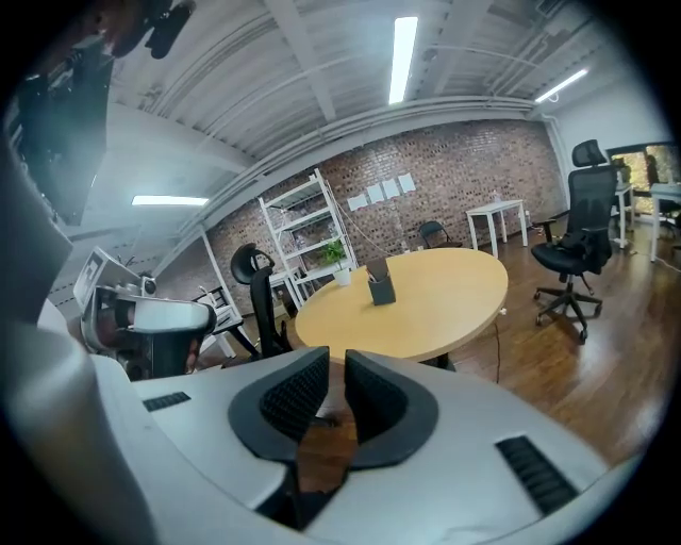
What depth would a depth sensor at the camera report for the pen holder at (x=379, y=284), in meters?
Approx. 0.56 m
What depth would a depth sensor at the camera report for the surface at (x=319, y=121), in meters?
Approx. 1.97 m
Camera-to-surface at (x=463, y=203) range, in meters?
Approx. 2.20 m
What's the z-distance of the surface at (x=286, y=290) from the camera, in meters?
Approx. 3.00 m
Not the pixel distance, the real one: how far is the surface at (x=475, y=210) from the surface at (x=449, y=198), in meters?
Approx. 0.47 m
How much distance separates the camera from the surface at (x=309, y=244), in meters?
Approx. 2.85 m
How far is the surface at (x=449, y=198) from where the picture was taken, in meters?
Approx. 2.23 m
